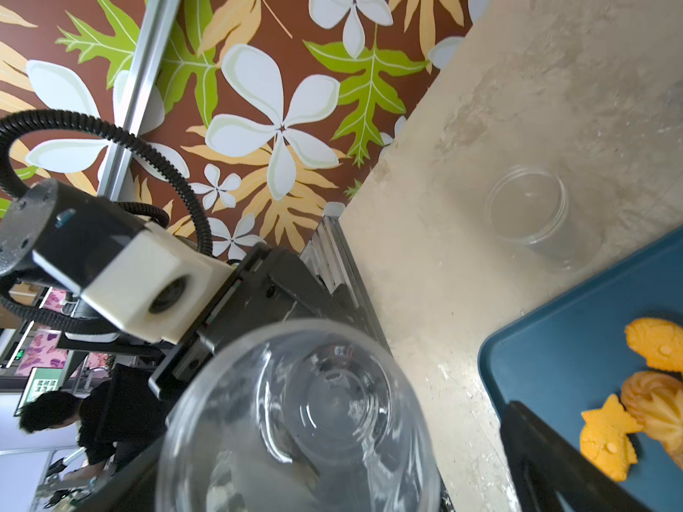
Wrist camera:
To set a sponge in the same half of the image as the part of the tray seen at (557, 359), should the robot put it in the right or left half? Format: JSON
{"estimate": "right"}
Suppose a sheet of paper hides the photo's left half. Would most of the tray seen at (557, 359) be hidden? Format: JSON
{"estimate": "no"}
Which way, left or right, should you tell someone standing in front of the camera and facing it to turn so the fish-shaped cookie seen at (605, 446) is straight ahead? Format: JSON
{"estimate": "left"}
